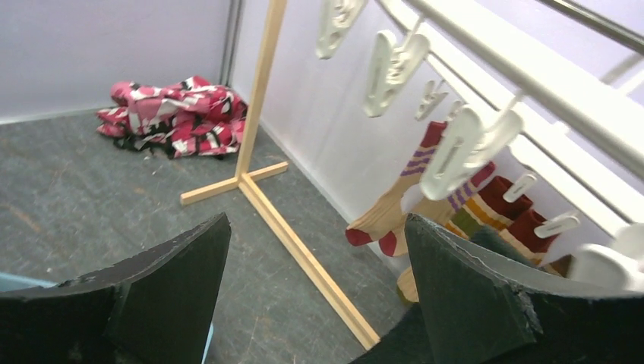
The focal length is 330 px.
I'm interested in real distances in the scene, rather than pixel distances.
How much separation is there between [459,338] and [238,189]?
692 mm

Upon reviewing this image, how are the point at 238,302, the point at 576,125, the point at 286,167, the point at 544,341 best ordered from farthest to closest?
1. the point at 286,167
2. the point at 238,302
3. the point at 576,125
4. the point at 544,341

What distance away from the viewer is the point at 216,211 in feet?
2.255

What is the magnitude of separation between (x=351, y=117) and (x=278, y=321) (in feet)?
1.462

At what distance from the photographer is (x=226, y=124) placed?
0.785 m

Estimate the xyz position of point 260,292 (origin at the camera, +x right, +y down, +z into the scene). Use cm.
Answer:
(-11.0, 20.0, 59.8)

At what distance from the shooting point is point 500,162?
0.491 m

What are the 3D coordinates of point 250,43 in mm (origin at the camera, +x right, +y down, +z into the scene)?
(-196, -390, 914)

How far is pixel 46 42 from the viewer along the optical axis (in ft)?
2.240

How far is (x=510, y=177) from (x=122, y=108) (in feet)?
2.526

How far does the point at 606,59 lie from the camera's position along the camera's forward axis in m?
0.417

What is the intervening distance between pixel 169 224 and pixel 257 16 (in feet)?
1.911

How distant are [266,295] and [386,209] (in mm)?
269

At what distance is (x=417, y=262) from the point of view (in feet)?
0.433

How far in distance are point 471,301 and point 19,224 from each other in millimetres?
707

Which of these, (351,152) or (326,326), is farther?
(351,152)

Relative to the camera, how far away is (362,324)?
0.576 m

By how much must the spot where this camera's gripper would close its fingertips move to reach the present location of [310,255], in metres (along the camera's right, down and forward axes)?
(-0.017, 0.125, 0.490)

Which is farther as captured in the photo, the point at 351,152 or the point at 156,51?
the point at 156,51

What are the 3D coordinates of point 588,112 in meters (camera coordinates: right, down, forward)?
(0.095, -0.025, 0.115)

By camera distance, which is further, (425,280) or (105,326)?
(425,280)

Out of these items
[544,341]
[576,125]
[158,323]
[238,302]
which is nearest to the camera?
[544,341]

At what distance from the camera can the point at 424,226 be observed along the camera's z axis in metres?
0.125

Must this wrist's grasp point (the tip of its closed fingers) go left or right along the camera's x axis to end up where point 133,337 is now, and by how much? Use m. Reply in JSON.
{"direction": "left", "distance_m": 0.040}

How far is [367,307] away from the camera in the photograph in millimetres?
651

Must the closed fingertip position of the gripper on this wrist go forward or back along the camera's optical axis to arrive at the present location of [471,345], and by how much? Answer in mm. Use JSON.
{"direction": "back", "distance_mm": 64}

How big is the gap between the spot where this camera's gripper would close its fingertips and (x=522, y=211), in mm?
421
